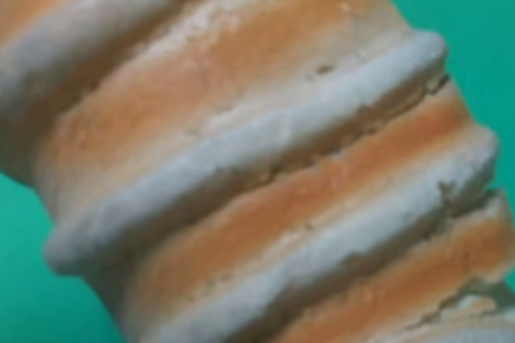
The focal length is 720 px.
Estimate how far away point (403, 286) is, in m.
0.09
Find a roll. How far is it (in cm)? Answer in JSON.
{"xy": [256, 215], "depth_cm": 8.7}
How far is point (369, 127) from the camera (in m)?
0.09
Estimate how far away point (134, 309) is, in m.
0.09
